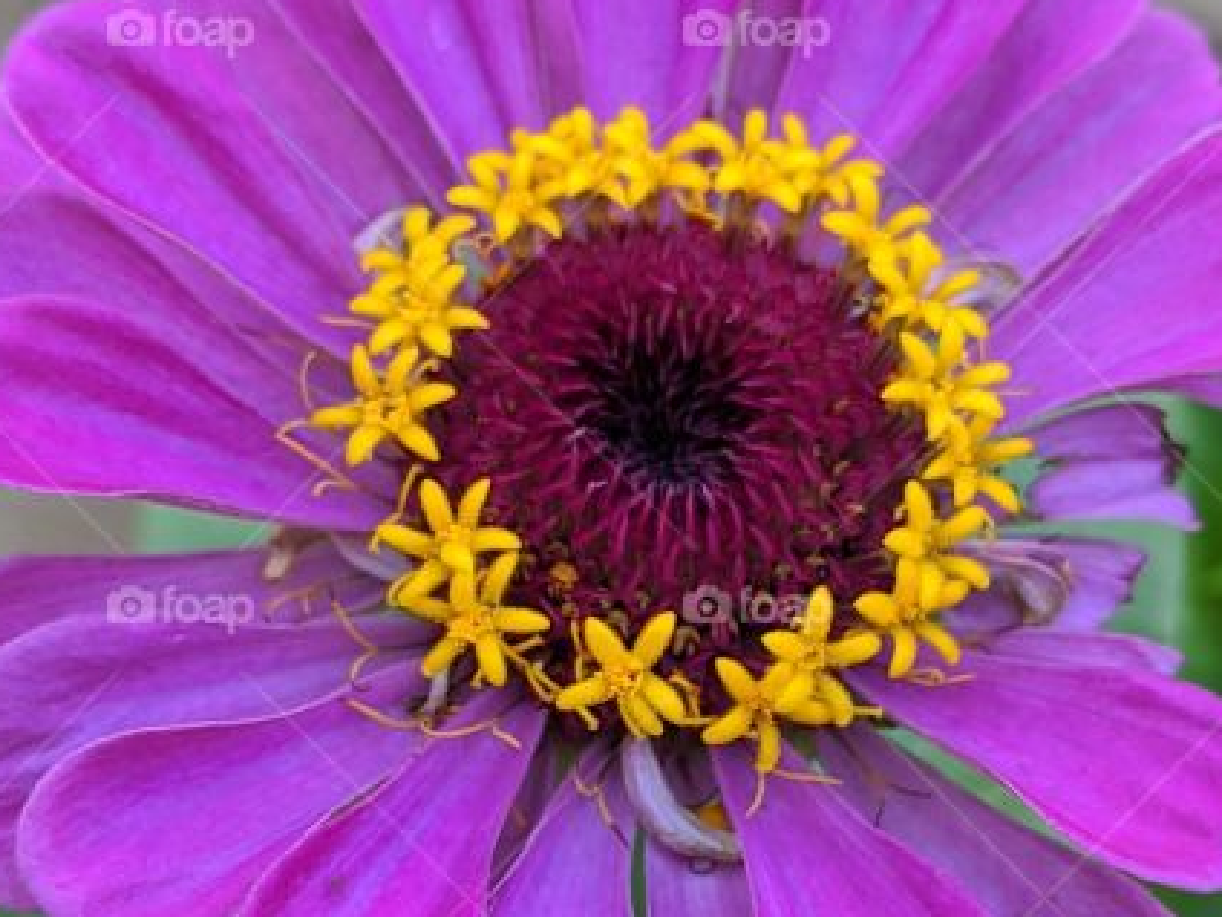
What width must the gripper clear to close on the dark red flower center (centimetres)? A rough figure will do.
2

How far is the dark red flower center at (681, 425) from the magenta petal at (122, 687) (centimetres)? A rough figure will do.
3

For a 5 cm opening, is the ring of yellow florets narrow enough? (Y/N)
Y

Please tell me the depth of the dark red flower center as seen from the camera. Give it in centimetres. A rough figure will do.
22

